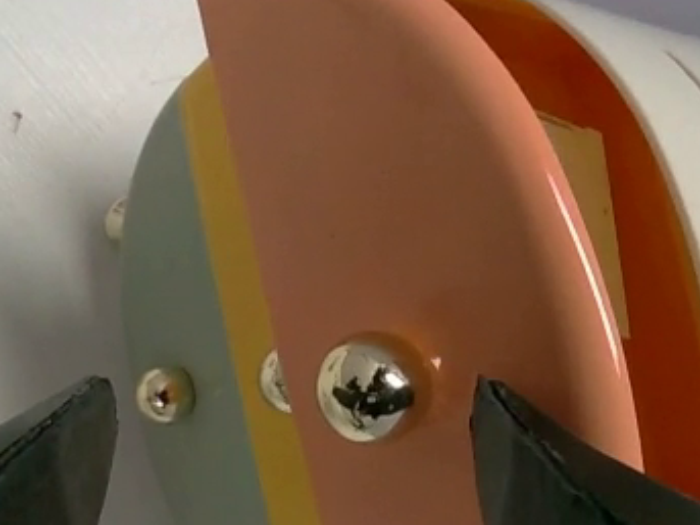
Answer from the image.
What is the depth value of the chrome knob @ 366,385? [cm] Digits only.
15.4

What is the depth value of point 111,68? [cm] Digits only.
38.5

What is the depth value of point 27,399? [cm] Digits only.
32.0

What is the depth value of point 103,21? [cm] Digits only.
38.7

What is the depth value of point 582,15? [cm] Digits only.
20.6

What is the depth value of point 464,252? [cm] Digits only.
14.8

